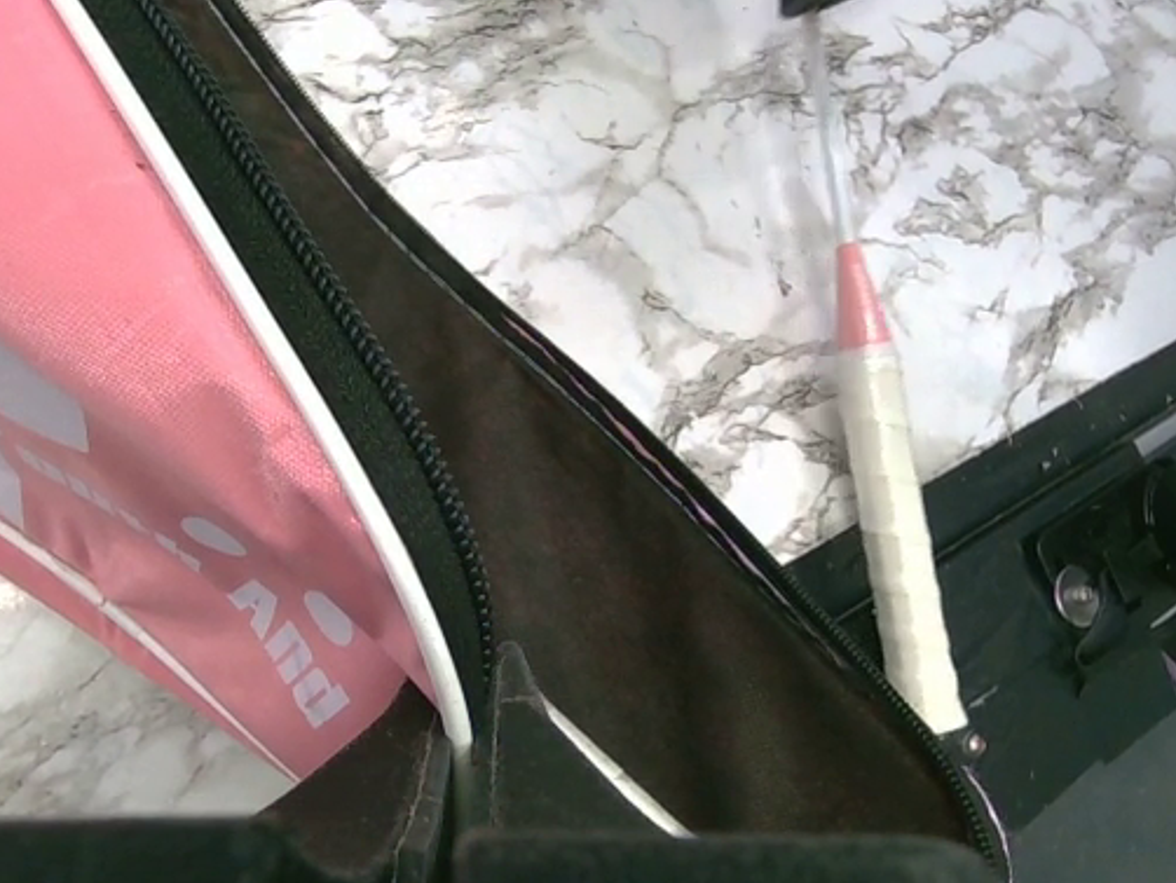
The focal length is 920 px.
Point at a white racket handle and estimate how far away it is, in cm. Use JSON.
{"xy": [872, 392], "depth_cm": 38.8}
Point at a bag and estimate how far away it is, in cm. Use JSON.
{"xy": [97, 300], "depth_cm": 10.3}
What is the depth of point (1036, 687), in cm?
42.5
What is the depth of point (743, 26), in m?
0.422
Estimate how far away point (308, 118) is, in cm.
32.0
